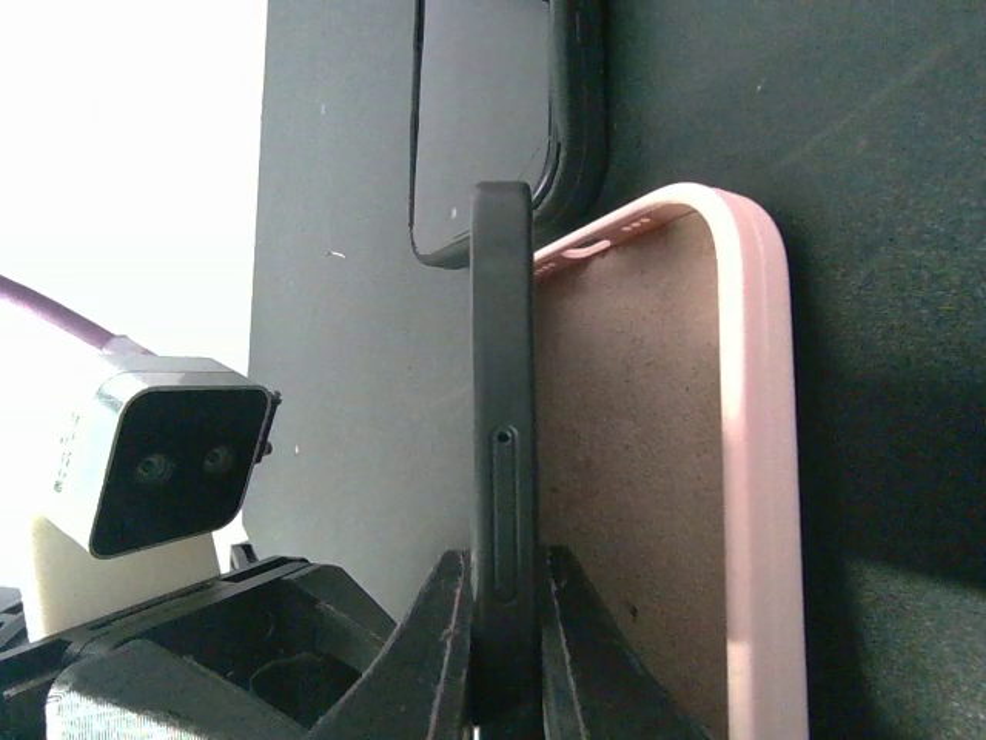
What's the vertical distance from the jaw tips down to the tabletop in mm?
27 mm.
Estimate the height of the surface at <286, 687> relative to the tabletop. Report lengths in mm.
43 mm.
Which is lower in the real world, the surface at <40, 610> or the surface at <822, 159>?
The surface at <822, 159>.
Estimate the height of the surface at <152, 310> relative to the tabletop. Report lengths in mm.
89 mm.
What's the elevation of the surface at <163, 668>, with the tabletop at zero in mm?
74 mm.
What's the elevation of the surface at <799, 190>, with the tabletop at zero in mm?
0 mm.
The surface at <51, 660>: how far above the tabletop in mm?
96 mm.
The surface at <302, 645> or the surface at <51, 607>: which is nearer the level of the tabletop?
The surface at <302, 645>.
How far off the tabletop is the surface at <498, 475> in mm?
40 mm.
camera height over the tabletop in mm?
76 mm.
